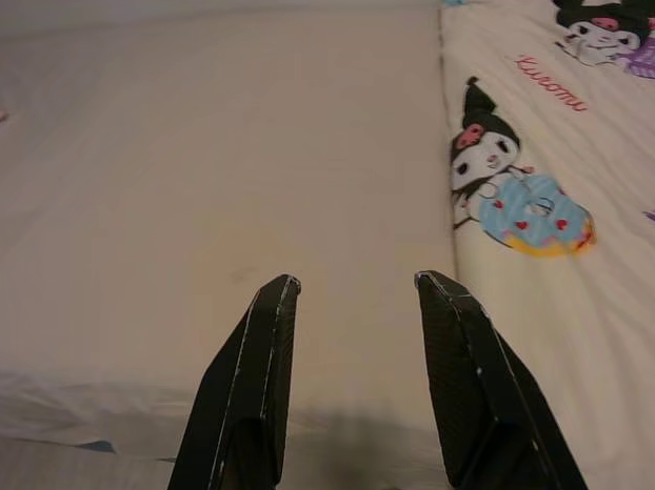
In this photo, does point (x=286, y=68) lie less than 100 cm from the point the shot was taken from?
yes
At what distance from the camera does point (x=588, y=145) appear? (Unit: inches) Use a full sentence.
Measured from the camera, point (x=588, y=145) is 21.8 in away.
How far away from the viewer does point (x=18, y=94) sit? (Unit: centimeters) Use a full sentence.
The camera is separated from point (x=18, y=94) by 82.4 cm.
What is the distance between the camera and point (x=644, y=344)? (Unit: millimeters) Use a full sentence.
Point (x=644, y=344) is at a depth of 393 mm.
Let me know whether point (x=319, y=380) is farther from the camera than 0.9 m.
no
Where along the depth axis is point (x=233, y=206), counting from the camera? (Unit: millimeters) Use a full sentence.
In camera coordinates, point (x=233, y=206) has a depth of 560 mm.
